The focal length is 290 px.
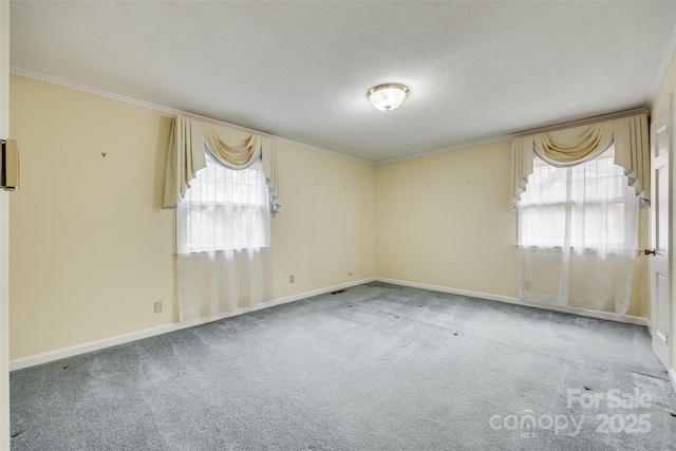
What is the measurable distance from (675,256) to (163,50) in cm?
401

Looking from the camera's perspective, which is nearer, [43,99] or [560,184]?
[43,99]

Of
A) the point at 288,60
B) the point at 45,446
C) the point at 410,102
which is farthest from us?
the point at 410,102

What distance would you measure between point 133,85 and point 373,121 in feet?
8.29

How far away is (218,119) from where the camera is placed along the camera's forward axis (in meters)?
3.62

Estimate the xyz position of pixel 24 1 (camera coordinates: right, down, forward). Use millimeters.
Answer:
(-1824, -1304, 1716)

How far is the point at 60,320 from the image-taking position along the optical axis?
2.61 metres

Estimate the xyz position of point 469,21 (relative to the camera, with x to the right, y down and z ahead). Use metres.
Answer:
(0.85, -1.32, 1.91)

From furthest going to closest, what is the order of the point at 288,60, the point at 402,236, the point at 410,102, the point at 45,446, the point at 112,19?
the point at 402,236
the point at 410,102
the point at 288,60
the point at 112,19
the point at 45,446

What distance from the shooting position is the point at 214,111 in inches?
132

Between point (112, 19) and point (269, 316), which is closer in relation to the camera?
point (112, 19)

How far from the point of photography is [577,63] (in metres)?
2.39

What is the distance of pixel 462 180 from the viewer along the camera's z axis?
4777 millimetres

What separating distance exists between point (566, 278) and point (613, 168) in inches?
55.9

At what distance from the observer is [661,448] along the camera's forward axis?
5.07ft

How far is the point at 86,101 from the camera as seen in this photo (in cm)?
277

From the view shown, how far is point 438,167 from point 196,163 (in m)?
3.75

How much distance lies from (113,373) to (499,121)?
4.73 metres

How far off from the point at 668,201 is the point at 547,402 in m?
1.77

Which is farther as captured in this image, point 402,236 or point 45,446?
point 402,236

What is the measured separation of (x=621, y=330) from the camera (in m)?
3.20

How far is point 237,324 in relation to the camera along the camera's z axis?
11.4 ft

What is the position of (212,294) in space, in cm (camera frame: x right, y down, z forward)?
(-151, 83, 355)
